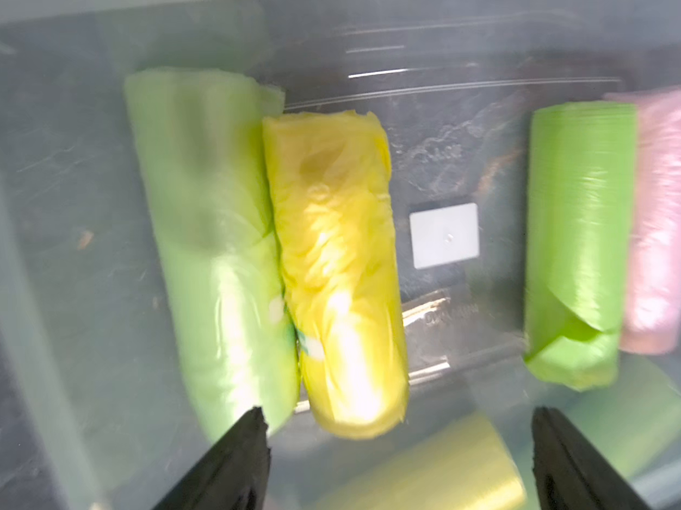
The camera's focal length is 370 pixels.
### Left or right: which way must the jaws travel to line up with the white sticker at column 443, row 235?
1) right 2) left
1

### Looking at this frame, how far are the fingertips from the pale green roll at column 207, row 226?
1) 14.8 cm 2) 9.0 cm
2

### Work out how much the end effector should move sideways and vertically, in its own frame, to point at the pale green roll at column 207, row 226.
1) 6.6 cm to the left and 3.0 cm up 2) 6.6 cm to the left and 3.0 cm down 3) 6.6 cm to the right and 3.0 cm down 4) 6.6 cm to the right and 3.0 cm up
1

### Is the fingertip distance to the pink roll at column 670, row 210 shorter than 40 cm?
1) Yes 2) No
1

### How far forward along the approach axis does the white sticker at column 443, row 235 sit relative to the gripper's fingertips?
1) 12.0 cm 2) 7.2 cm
1

